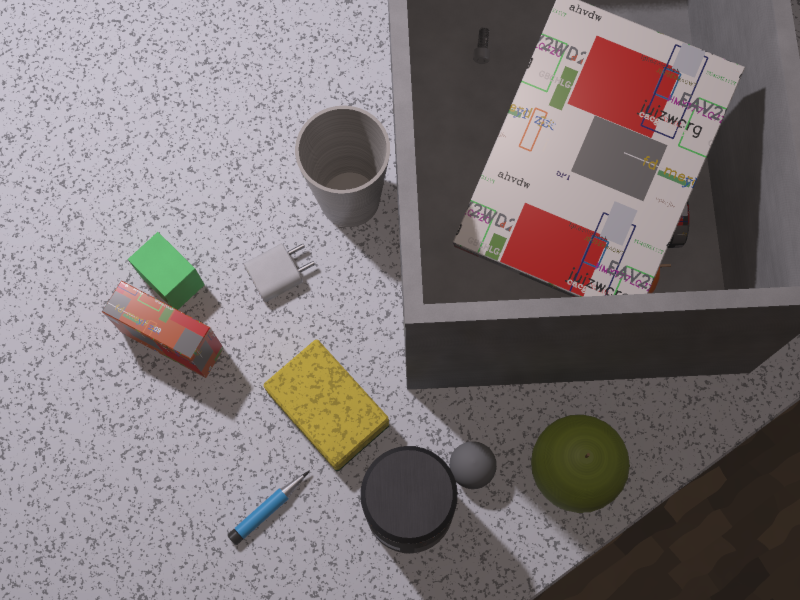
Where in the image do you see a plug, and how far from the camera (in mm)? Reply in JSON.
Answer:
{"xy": [275, 271], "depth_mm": 1018}

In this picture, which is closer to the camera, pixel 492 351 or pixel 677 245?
pixel 492 351

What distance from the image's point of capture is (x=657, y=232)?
2.871 ft

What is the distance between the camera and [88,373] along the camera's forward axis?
1.015 meters

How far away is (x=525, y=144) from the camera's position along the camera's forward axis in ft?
2.896

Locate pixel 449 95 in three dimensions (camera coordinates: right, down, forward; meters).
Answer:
(0.046, -0.192, 1.084)

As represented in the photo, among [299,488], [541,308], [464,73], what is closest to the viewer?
[541,308]

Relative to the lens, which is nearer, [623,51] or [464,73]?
[623,51]

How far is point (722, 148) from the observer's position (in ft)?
3.322

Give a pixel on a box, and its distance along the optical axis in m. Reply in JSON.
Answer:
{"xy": [597, 154], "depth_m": 0.879}

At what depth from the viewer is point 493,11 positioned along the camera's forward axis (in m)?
1.108

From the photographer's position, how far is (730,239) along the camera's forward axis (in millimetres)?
1002

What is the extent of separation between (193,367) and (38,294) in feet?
0.552

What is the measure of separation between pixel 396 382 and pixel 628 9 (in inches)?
16.79

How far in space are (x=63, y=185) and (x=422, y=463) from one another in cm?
44.2

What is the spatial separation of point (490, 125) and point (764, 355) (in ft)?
1.068

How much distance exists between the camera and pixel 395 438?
39.20 inches

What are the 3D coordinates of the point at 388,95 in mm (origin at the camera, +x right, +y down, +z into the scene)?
(-11, -193, 1087)

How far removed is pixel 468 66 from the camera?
1.092m
